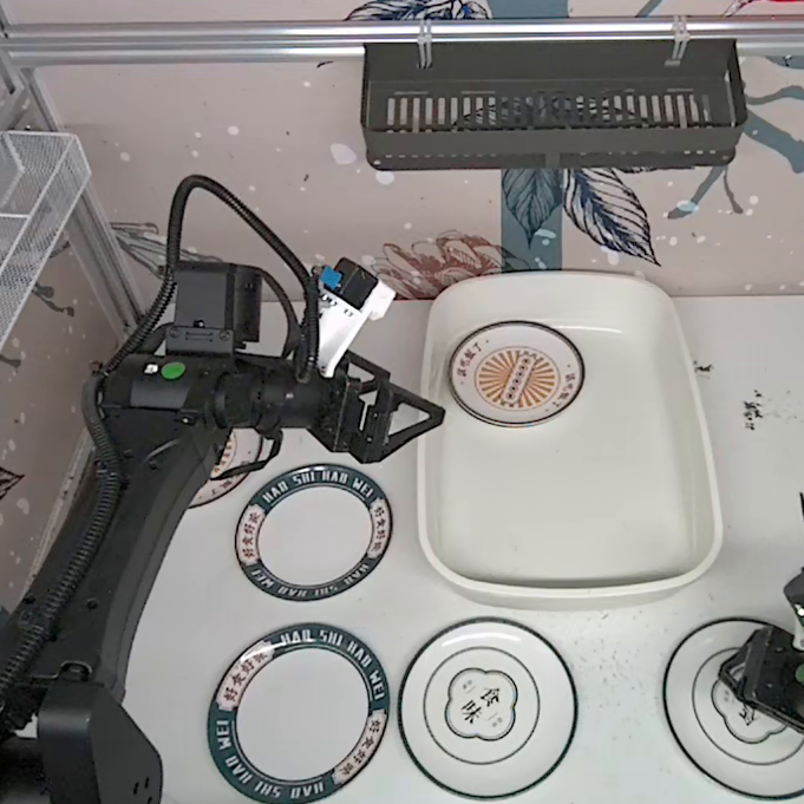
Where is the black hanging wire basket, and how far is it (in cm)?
(429, 106), 95.6 cm
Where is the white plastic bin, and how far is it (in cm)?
(564, 431), 108.7 cm
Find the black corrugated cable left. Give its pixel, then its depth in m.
(72, 553), 0.476 m
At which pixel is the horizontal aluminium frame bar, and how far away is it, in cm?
(33, 41), 93.5 cm
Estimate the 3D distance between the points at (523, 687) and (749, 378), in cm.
52.7
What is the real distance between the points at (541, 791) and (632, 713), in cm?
12.2
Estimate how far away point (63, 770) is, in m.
0.420
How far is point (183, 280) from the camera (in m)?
0.627
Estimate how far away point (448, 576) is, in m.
0.878
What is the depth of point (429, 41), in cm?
92.2
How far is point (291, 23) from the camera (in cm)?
96.4
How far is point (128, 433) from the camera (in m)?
0.538
